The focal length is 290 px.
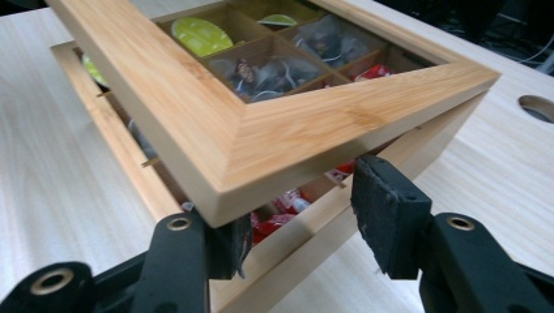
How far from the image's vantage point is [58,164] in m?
0.230

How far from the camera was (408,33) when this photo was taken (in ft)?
0.774

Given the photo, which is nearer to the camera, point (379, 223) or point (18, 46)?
point (379, 223)

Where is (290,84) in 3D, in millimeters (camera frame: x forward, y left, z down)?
(207, -10, -53)

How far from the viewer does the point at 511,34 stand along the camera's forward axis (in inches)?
70.37

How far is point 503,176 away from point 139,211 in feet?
0.995

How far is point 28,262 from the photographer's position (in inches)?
7.05

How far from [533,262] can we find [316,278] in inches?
6.08

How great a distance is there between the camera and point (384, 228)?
3.02 inches

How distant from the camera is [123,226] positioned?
0.198m

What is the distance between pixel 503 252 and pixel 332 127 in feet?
0.168

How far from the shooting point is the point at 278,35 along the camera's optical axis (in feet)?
0.769

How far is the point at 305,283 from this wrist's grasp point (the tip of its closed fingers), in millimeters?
101

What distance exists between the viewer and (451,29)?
1778 mm

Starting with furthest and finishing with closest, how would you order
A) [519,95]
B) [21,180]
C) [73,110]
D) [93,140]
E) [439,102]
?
[519,95], [73,110], [93,140], [21,180], [439,102]

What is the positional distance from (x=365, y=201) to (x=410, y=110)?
0.171ft

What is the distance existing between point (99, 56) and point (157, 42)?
0.022 metres

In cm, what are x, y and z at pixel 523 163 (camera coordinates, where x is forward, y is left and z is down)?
(25.9, -22.7, 0.7)

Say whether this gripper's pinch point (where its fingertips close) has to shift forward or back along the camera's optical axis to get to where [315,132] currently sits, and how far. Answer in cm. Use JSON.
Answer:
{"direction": "back", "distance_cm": 2.9}

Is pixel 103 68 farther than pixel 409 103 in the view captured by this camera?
No

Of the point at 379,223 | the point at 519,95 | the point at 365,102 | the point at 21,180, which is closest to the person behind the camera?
the point at 379,223

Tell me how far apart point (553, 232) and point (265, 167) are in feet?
0.861

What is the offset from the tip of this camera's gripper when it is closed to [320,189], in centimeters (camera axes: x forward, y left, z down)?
(3.8, -1.5, 1.1)

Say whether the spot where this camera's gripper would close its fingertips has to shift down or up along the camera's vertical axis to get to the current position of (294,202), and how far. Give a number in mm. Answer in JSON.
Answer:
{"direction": "down", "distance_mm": 21}

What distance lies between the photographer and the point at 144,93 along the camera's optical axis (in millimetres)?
80

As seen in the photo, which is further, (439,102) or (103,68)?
(439,102)

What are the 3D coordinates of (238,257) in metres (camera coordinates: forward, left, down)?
(0.076, 0.010, 0.027)
